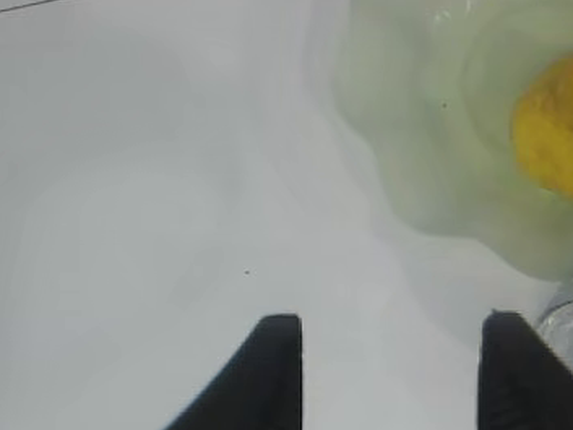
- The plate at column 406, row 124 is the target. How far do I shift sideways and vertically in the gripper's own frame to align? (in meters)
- 0.013 m right, 0.060 m down
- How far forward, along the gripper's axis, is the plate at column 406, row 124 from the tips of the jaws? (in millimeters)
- 302 mm
